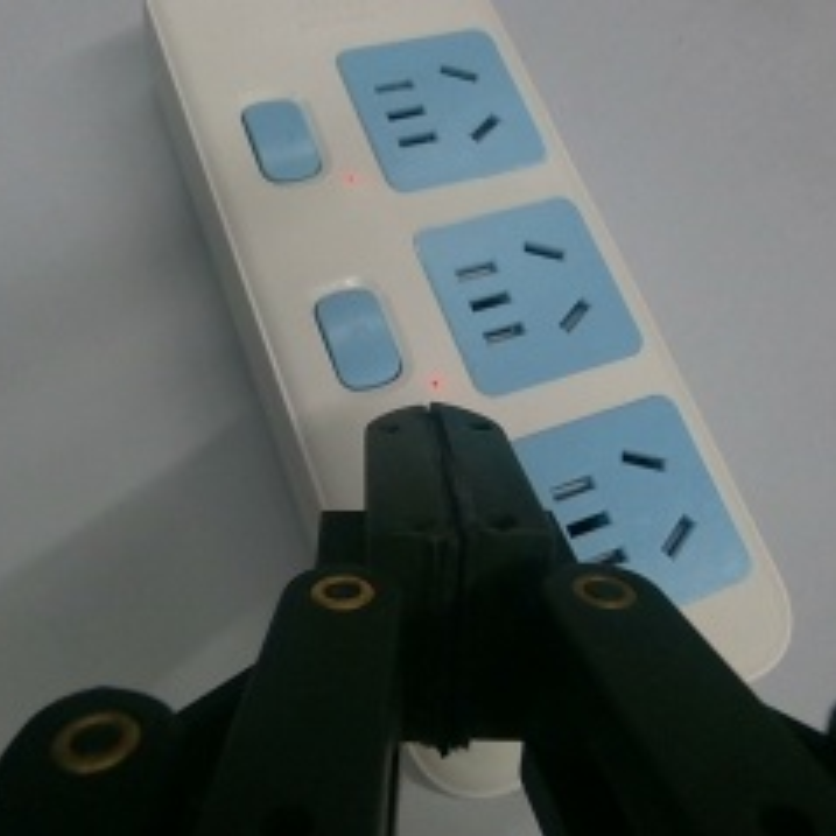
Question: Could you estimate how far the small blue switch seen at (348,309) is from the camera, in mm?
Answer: ~131 mm.

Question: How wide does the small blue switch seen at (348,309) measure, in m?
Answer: ~0.010 m.

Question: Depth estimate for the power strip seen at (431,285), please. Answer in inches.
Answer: ~5.3 in.

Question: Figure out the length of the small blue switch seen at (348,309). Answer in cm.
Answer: ~1.8 cm.

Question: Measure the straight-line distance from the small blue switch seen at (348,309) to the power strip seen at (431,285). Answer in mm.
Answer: ~16 mm.

